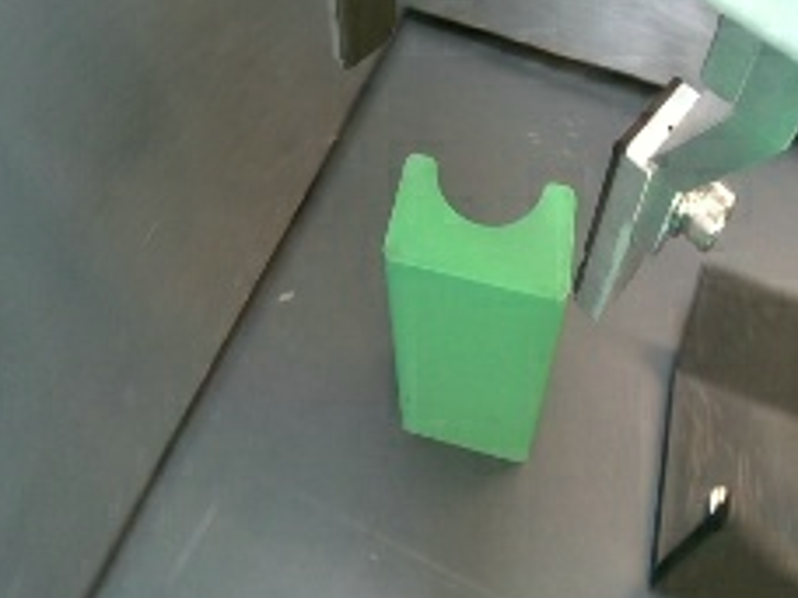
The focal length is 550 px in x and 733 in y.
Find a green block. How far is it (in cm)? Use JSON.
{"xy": [477, 312], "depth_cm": 18.1}
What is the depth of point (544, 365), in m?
0.192
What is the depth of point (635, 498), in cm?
24.0
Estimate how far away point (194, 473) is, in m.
0.244
